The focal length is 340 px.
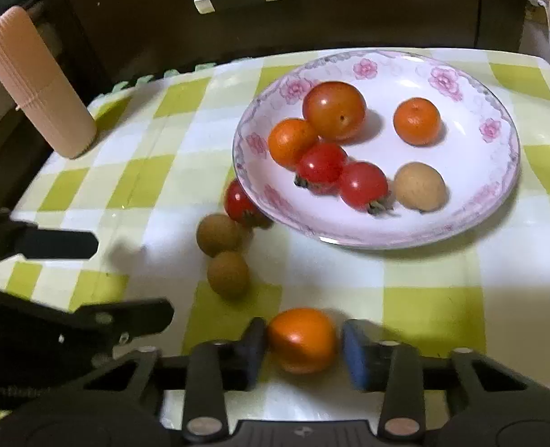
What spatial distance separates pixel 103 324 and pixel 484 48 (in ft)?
1.228

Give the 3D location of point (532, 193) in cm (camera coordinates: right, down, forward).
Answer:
(16.3, -2.3, 16.8)

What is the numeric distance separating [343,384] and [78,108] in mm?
360

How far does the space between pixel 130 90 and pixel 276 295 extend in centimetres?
34.5

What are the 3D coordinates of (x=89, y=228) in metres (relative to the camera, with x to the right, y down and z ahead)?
(-0.162, 0.001, 0.262)

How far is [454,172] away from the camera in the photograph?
0.623 feet

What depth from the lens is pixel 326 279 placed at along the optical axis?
18.6 centimetres

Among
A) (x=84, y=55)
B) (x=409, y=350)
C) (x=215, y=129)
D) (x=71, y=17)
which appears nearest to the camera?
(x=409, y=350)

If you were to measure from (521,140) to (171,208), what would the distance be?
0.878 feet

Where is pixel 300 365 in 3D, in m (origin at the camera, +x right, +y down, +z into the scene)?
(0.010, 0.057, 0.126)

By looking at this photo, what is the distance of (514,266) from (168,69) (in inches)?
16.34

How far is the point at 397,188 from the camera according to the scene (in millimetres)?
176

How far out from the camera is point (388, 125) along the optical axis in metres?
0.229

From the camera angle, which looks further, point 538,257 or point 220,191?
point 220,191

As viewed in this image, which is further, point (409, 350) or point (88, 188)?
point (88, 188)

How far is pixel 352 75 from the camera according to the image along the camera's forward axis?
0.252m

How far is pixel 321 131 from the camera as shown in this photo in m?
0.214

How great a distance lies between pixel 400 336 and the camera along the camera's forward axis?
0.157m

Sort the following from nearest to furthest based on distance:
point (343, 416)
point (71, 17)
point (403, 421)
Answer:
point (403, 421)
point (343, 416)
point (71, 17)

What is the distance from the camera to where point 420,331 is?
15.4 cm

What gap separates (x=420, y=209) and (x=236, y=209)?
108mm

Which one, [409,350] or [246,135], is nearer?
[409,350]

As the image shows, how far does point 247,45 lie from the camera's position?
1.096 feet
